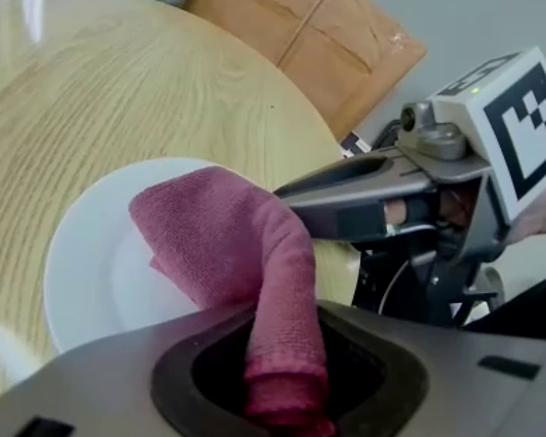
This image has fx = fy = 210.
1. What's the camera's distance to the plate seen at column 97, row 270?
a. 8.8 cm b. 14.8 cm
a
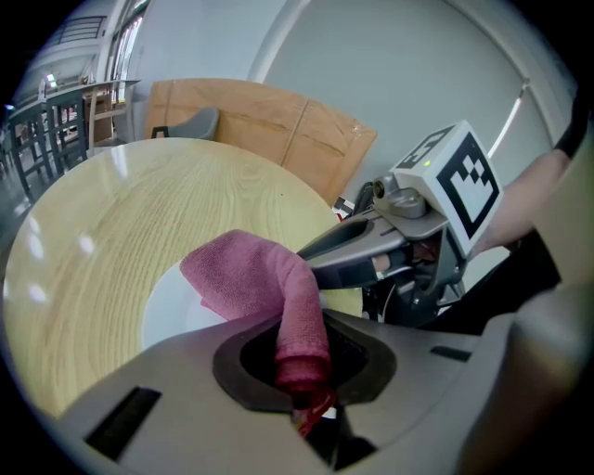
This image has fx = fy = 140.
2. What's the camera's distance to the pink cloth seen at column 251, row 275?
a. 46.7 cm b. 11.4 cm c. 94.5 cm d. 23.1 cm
b
